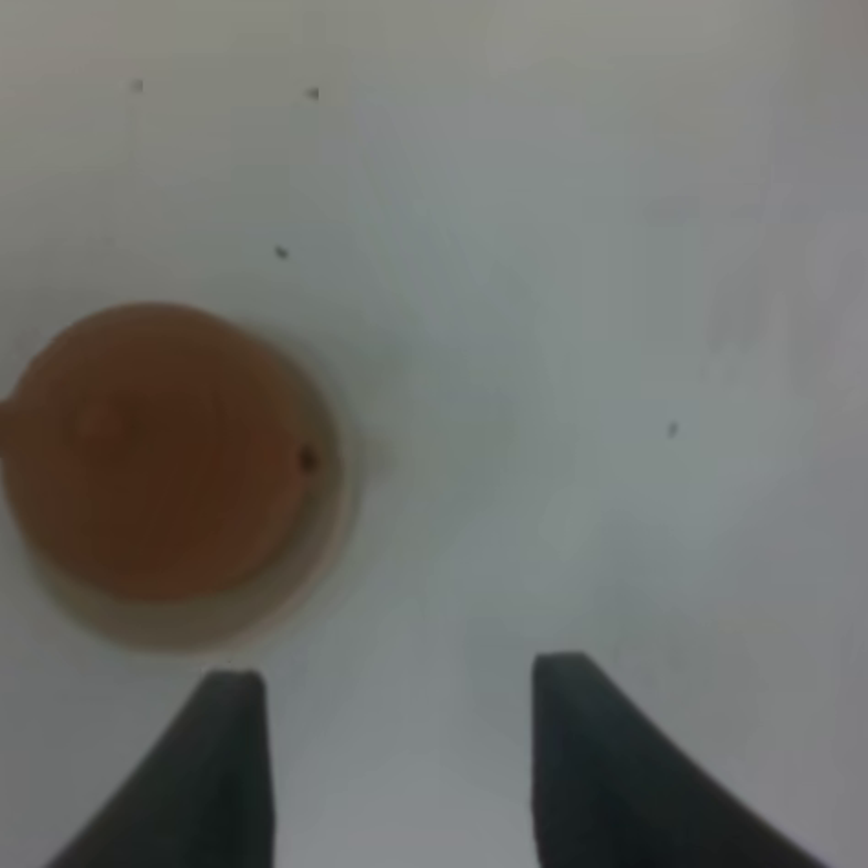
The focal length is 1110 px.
the teapot seen at (156, 445) lateral displacement from the gripper axis ... Left by 5.0 centimetres.
remaining gripper advance to the teapot seen at (156, 445) ... 18.0 centimetres.
